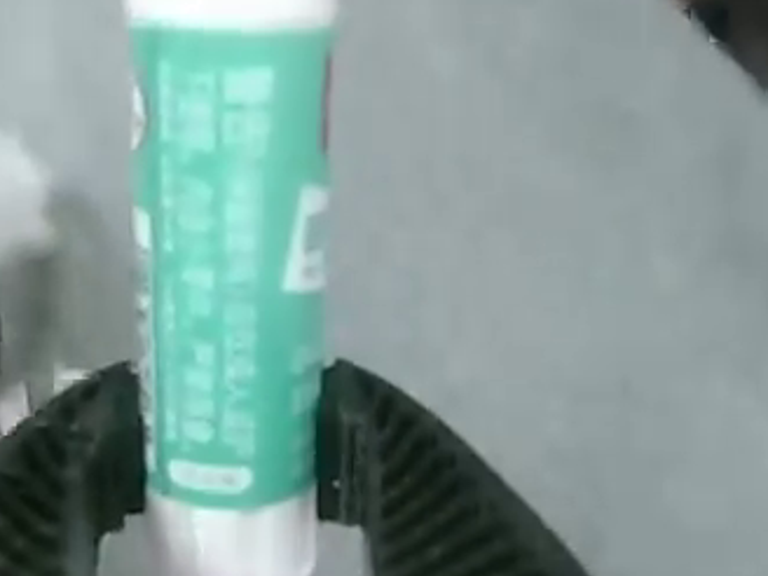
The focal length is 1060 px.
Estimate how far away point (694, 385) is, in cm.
40.3
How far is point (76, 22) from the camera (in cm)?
38.4
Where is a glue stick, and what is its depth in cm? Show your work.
Position in the image: (228, 153)
Opposite edges: (139, 183), (326, 183)
Size in pixels = 326 − 139 = 187 px
Physical size ≈ 2.1 cm
Depth = focal length × physical size / size in pixels = 1060 × 2.1 / 187 = 11.9 cm
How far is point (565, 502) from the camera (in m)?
0.371
